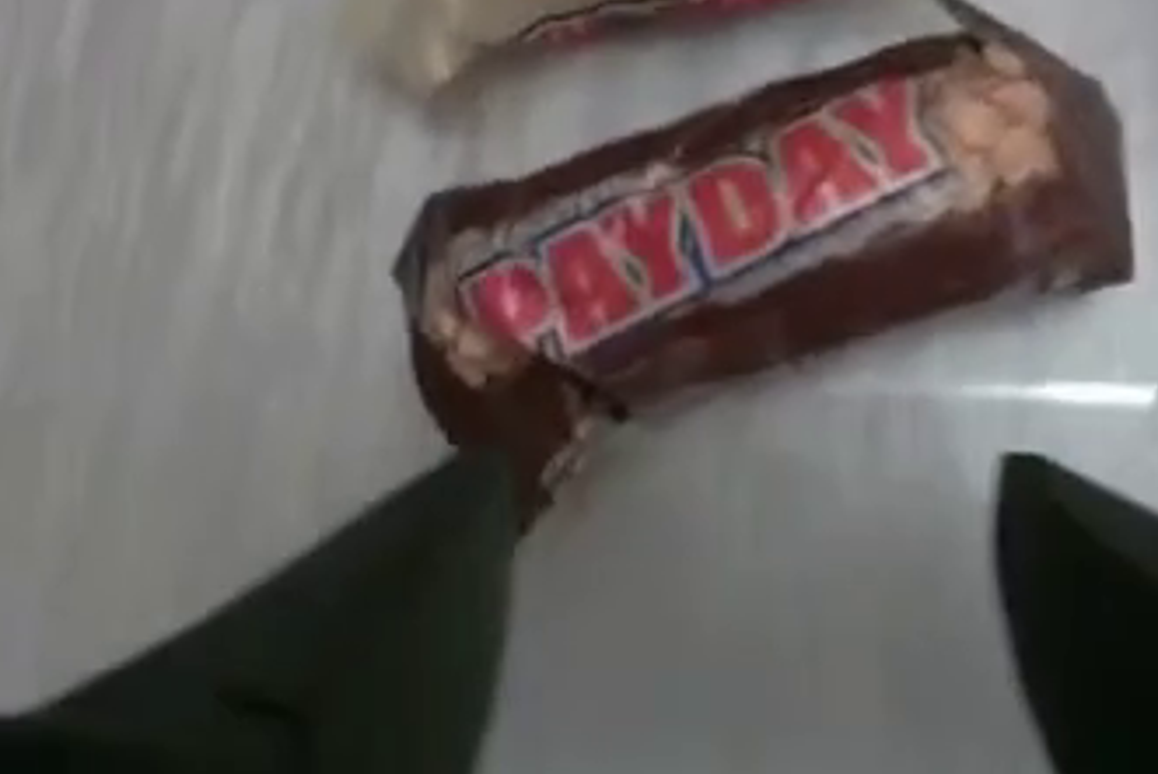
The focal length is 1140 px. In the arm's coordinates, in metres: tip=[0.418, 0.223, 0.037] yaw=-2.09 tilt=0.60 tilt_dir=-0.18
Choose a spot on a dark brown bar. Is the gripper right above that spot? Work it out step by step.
Dark brown bar: at (757, 236)
Where the gripper would land: (806, 499)
Gap right in the picture ≈ -0.002 m
Gap up in the picture ≈ 0.028 m
Picture right, in the arm's axes = (cos(yaw), sin(yaw)) = (cos(-2.09), sin(-2.09)) = (-0.496, -0.868)
Picture up, in the arm's axes = (-sin(yaw), cos(yaw)) = (0.868, -0.496)
Move = gap right × picture right + gap up × picture up = -0.002 × (-0.496, -0.868) + 0.028 × (0.868, -0.496) = (0.025, -0.012) m
Goal = tip + move = (0.418, 0.223) + (0.025, -0.012) = (0.443, 0.211) m
Distance to move = √(0.025² + (-0.012)²) = 0.028 m
Lined up (within 0.02 m)? 0.028 ≥ 0.02, so no
